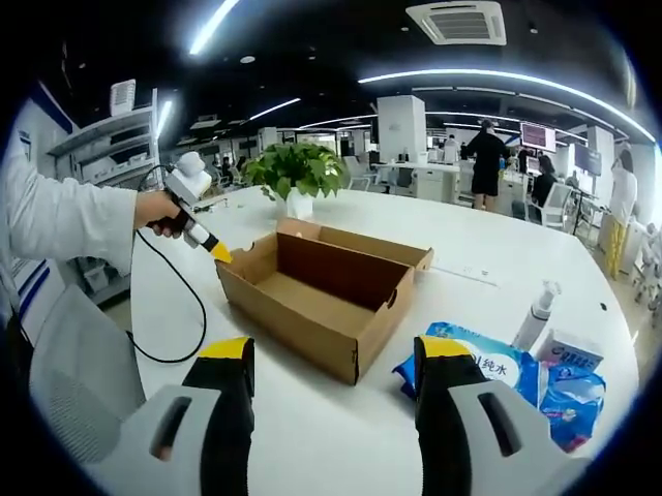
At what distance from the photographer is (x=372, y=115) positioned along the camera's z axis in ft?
16.82

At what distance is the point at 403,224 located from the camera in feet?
2.28

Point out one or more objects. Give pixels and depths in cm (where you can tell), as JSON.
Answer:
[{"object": "pump bottle", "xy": [536, 308]}, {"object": "shoe box", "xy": [299, 312]}, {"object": "blue soft wipes pack", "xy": [503, 364]}, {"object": "small carton", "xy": [564, 350]}, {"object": "potted plant", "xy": [299, 171], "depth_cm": 70.1}, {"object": "black cable", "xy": [203, 309]}]

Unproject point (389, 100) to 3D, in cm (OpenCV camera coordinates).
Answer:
(147.1, -373.5, 462.2)

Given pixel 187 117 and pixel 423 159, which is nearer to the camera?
pixel 423 159

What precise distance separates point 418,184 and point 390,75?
239.3 centimetres

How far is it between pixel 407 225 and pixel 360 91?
5.22 meters

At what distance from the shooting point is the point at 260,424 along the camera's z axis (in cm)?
16.9

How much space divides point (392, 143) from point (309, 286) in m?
5.59

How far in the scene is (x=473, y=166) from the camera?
2.19m

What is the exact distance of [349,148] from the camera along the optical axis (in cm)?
555.4

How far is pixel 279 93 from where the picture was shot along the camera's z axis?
163.85 inches

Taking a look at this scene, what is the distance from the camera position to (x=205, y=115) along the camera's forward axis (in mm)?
4354

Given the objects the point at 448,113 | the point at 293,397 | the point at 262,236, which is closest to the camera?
the point at 293,397

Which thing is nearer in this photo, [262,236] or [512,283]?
[512,283]

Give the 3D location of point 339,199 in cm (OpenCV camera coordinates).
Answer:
(3.6, -22.5, 108.0)

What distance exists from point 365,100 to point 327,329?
6223 millimetres

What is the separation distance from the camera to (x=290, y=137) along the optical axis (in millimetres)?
5499
